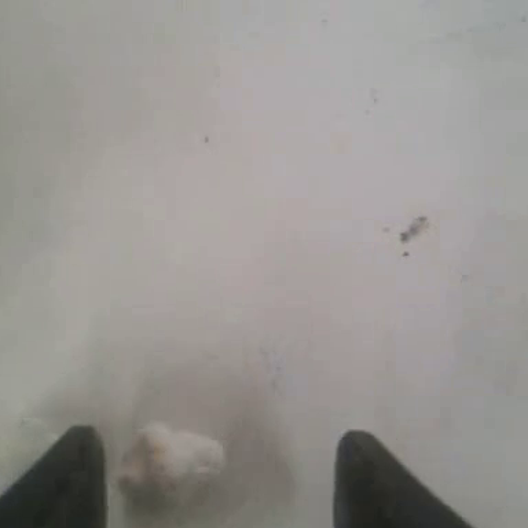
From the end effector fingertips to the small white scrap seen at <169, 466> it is 2 cm.
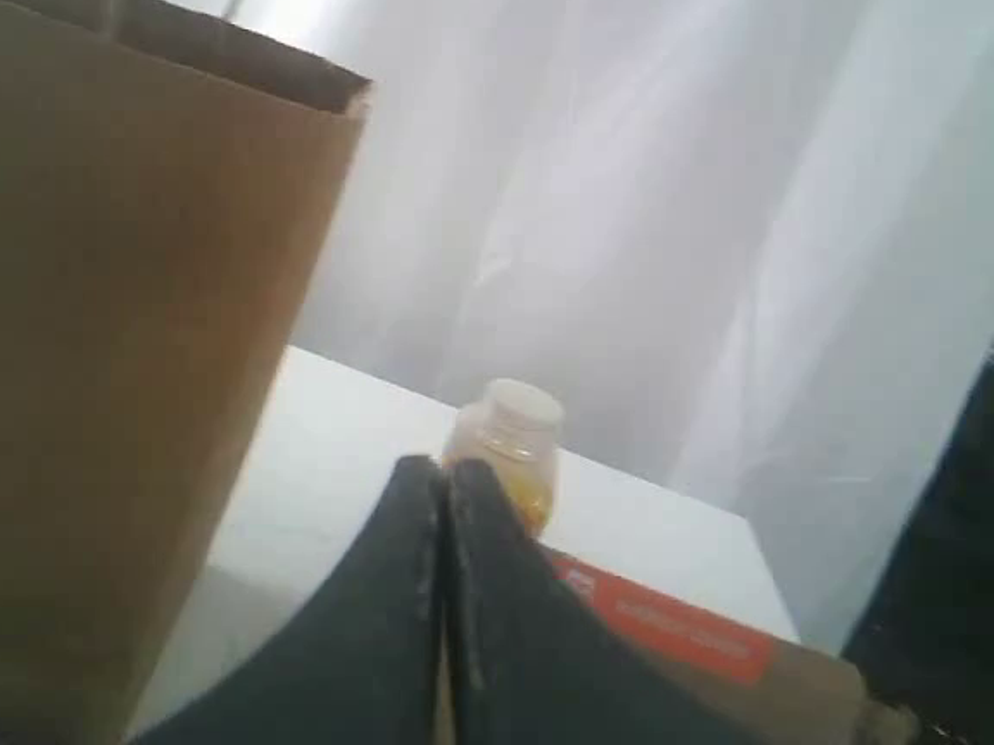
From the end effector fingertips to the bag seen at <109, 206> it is 15 cm.
